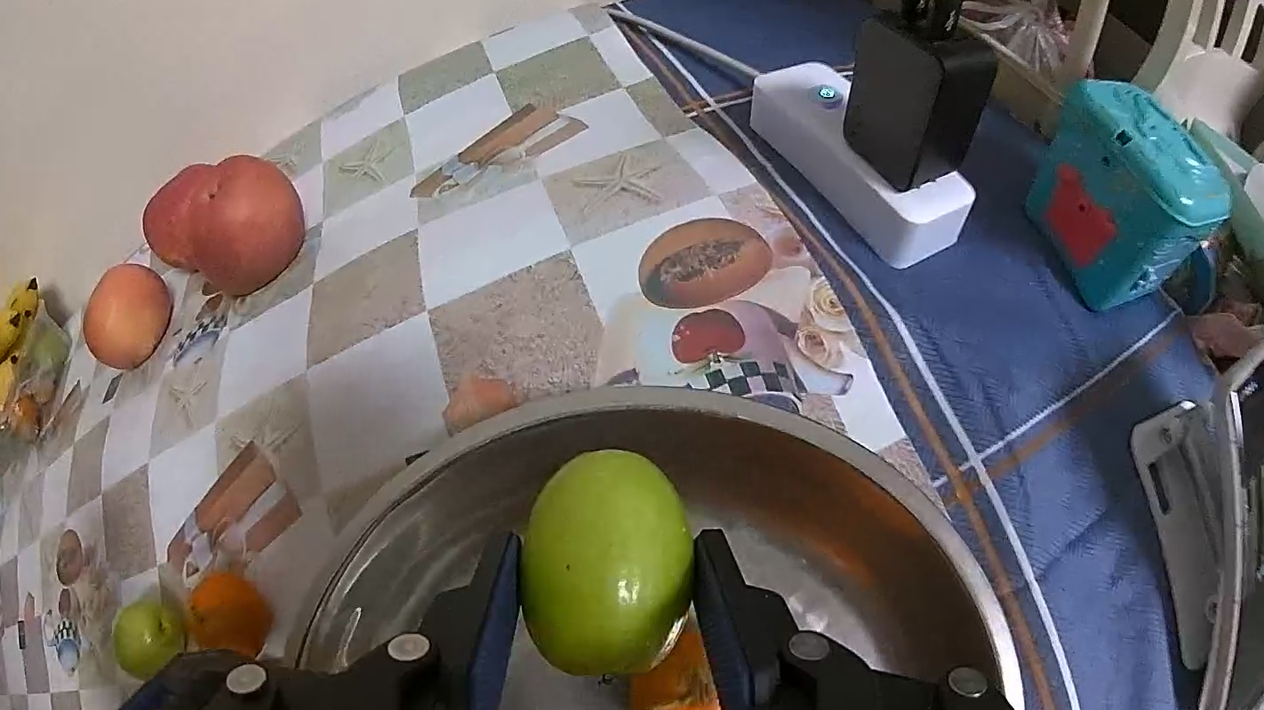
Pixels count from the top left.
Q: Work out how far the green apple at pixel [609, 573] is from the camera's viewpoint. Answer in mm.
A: approx. 101 millimetres
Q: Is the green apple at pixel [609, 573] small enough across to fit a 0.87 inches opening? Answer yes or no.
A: no
